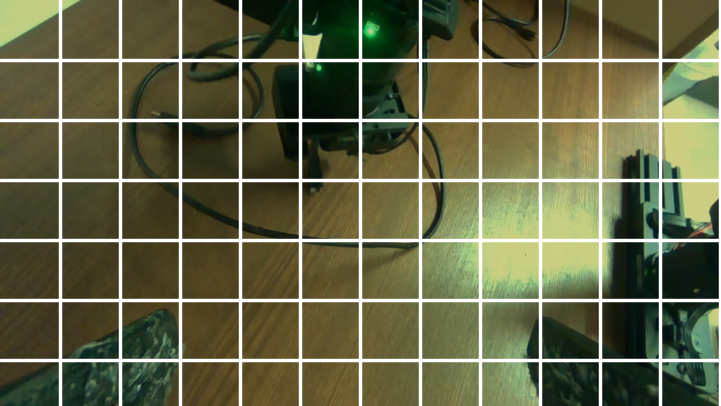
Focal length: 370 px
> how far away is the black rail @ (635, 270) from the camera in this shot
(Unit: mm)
about 398 millimeters
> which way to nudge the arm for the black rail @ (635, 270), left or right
right
